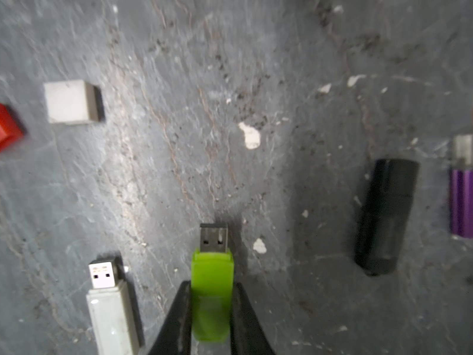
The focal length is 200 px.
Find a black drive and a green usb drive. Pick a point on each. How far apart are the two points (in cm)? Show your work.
Black drive: at (381, 214), depth ~ 9.2 cm
Green usb drive: at (211, 277), depth ~ 8.7 cm
Difference in the image plane ~ 8.2 cm
Depth difference = 9.2 - 8.7 = 0.5 cm
Straight-line distance = sqrt(difference in the image plane**2 + depth difference**2) = sqrt(8.2**2 + 0.5**2) = 8.2 cm
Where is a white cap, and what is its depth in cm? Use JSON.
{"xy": [68, 101], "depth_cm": 8.6}
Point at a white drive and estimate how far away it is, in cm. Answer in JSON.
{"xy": [107, 294], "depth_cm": 10.2}
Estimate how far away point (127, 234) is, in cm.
10.3
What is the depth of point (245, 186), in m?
0.098
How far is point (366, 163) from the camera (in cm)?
9.6
